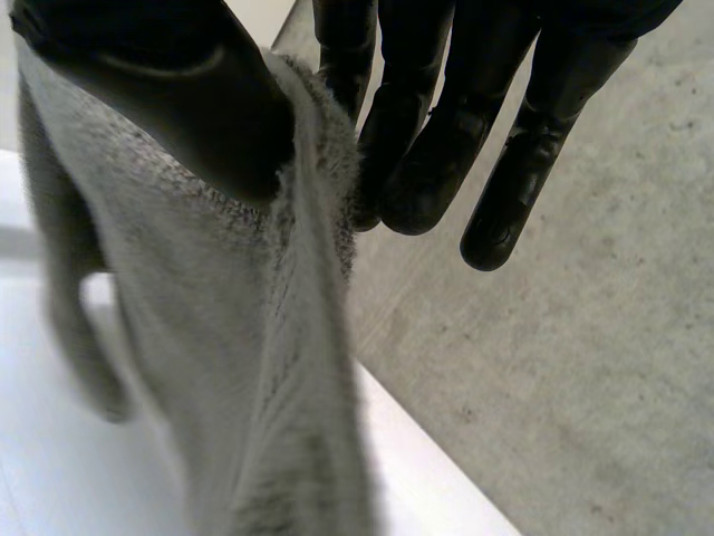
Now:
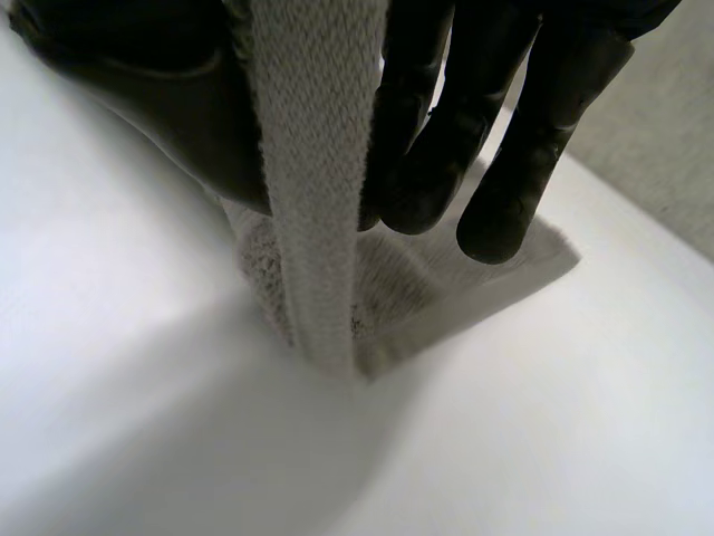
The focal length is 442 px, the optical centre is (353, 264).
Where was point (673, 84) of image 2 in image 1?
[537, 434]
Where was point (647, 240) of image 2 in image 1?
out of view
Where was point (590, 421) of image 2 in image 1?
out of view
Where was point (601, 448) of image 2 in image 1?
out of view
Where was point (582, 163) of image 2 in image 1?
[476, 483]
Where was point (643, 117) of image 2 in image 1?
[519, 455]
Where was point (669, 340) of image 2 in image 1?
out of view
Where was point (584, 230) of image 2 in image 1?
out of view
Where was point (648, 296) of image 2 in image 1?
out of view
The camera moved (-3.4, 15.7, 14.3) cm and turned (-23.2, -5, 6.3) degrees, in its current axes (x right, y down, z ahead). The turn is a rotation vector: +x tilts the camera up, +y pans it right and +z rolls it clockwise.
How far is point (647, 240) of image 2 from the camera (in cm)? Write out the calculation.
In image 1: out of view, so can't triangulate
Estimated depth ≈ 49.2 cm
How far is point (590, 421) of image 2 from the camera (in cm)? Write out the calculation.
In image 1: out of view, so can't triangulate
Estimated depth ≈ 27.8 cm
